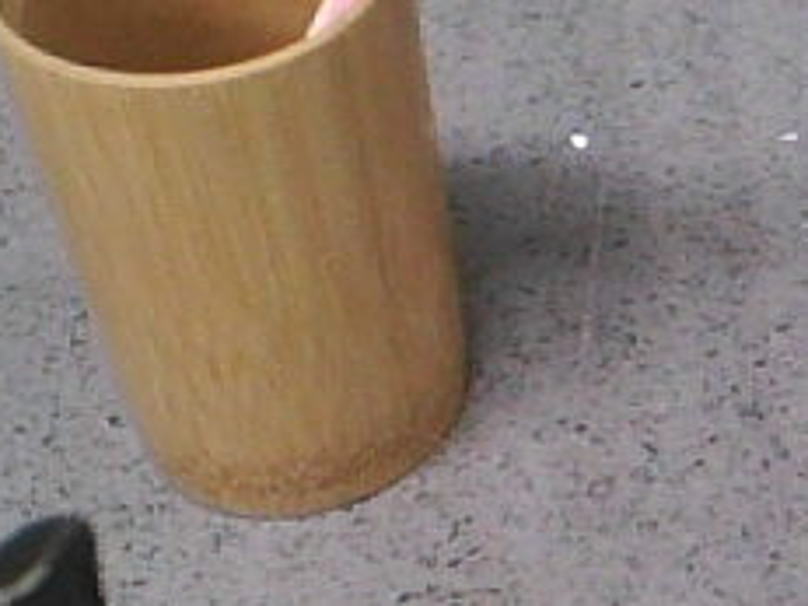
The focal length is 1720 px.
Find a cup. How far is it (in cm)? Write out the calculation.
Pixel: (243, 169)
Opposite edges: (66, 237), (429, 99)
Span in the image = sqrt((429 - 66)**2 + (237 - 99)**2) = 388 px
True span ~ 7.3 cm
Distance from the camera = focal length * true span / span in the image = 1720 * 7.3 / 388 = 32.4 cm
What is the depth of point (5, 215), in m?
0.458
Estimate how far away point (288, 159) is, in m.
0.310
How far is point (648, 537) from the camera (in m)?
0.378
